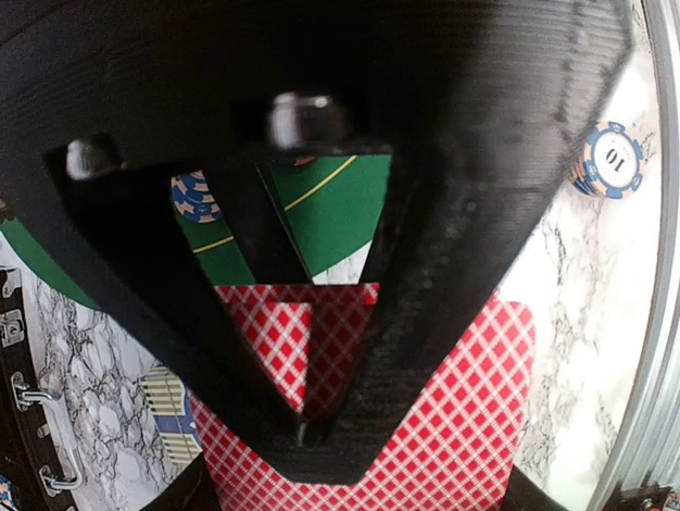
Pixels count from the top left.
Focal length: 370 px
What depth does the camera see the point at (594, 462) at, in millimeters?
Answer: roughly 179 mm
Tell me: the point at (89, 257) or the point at (531, 455), which is nearer the camera?
Answer: the point at (89, 257)
Report the point-to-point distance between the point at (601, 333) and the point at (531, 455). [millimeters]
Answer: roughly 87 mm
what depth is the point at (180, 416) at
[millimeters]
Answer: roughly 189 mm
